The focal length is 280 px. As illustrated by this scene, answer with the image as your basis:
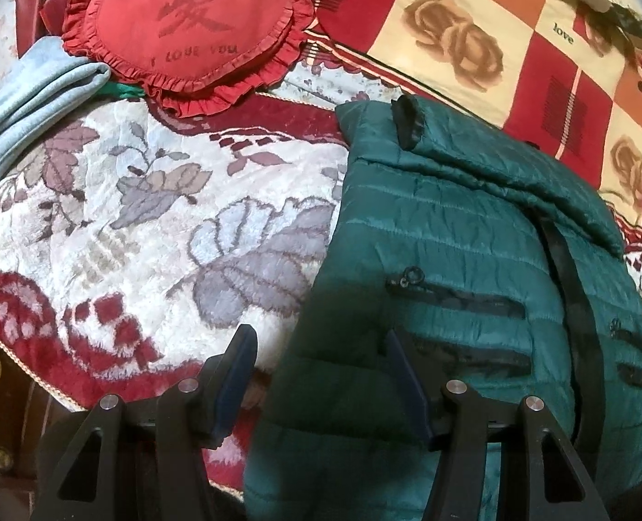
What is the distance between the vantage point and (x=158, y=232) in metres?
0.24

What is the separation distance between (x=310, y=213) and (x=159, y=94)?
327 mm

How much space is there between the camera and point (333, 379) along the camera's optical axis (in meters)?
0.14

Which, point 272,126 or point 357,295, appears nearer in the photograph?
point 357,295

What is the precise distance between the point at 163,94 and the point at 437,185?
40.9cm

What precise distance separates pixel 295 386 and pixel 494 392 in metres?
0.12

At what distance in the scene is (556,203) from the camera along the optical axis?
248mm

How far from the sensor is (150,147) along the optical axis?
1.066 feet

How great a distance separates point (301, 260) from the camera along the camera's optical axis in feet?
0.69

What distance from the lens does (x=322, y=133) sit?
1.282 feet

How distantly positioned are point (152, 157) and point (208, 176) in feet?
0.38

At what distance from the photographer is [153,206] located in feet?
0.86

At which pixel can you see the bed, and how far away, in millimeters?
[150, 222], 244 millimeters

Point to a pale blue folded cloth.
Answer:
(26, 103)

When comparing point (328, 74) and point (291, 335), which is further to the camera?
point (328, 74)

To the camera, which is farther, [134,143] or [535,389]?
[134,143]

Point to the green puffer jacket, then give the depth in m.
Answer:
(452,259), 0.195 m

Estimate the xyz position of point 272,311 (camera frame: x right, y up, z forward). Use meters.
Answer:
(-0.033, -0.034, 0.187)

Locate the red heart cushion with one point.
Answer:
(187,30)

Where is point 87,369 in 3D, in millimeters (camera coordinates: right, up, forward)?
(-186, -85, 154)

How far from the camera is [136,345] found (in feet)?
0.56
